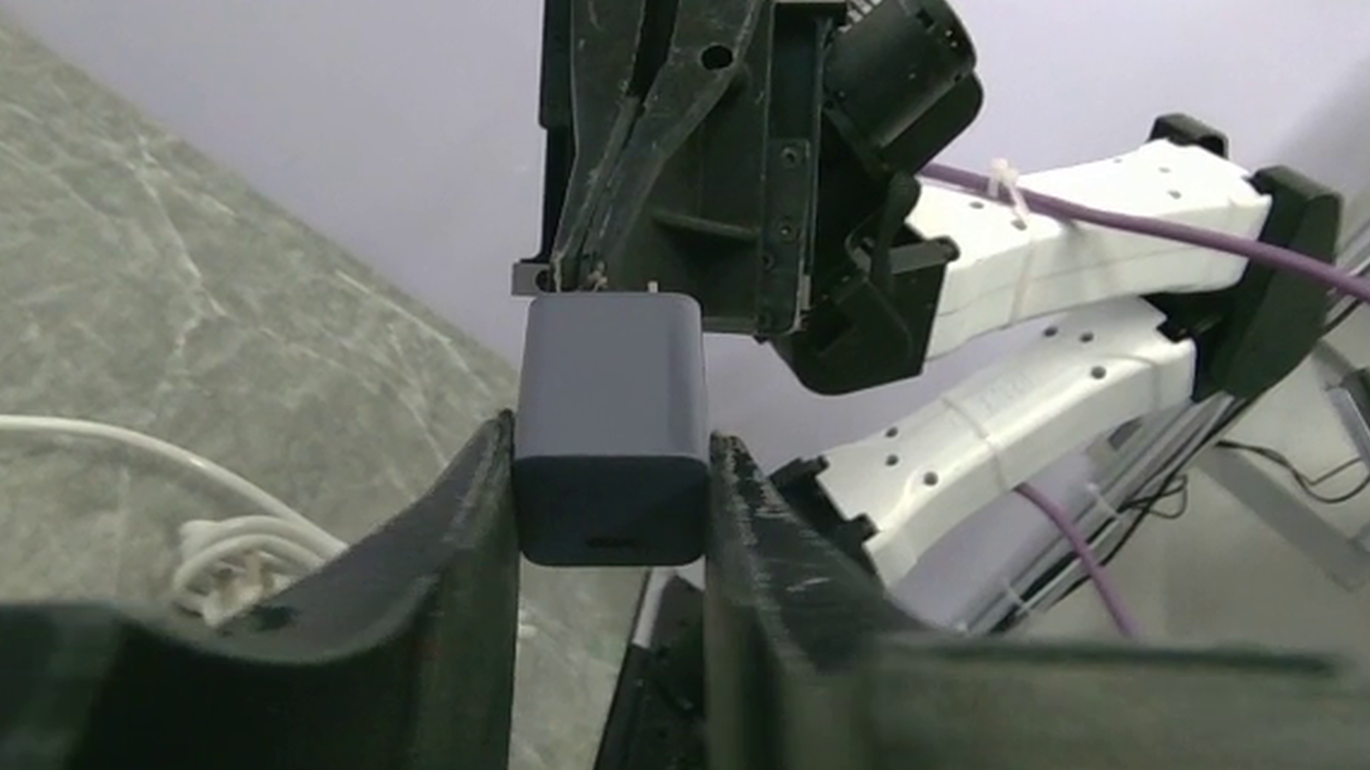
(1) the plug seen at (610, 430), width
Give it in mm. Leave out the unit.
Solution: 26
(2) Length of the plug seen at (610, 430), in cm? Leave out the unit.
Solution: 4.1
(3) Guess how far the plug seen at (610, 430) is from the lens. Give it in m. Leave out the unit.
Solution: 0.129
